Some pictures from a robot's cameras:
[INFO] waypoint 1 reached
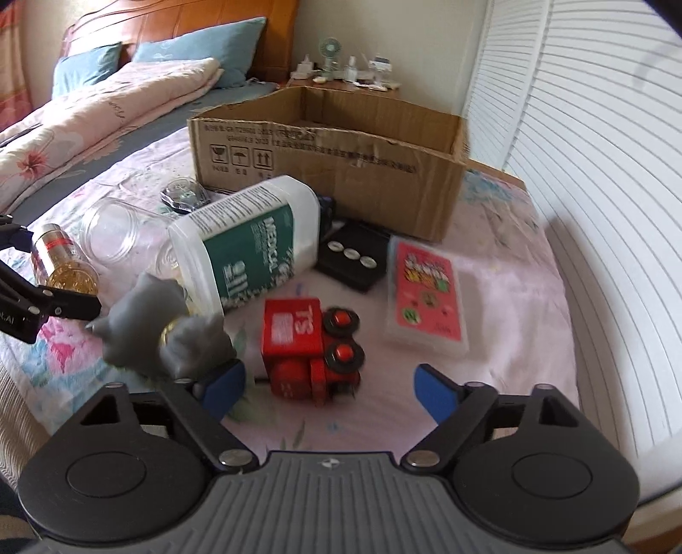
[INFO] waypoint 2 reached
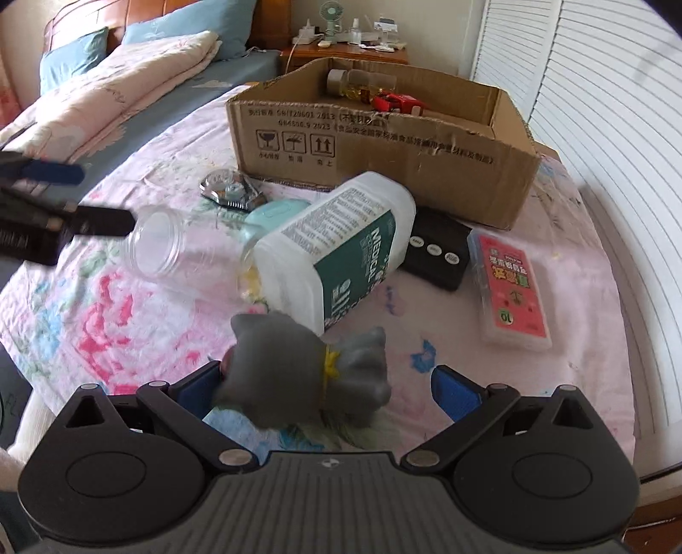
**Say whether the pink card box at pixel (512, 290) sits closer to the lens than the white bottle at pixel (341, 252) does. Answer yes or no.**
no

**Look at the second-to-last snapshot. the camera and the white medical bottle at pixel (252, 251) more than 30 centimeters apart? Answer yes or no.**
no

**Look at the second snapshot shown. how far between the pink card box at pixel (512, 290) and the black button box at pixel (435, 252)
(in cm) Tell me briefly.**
6.1 centimeters

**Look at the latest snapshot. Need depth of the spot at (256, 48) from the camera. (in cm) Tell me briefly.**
The camera is 103.1 centimeters from the spot at (256, 48).

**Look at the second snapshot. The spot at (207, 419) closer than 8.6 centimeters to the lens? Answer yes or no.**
no

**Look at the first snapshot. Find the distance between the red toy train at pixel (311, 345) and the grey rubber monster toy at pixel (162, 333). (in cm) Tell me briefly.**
Somewhere around 7.2 centimeters.

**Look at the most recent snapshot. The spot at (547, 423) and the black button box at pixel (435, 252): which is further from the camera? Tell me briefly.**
I think the black button box at pixel (435, 252).

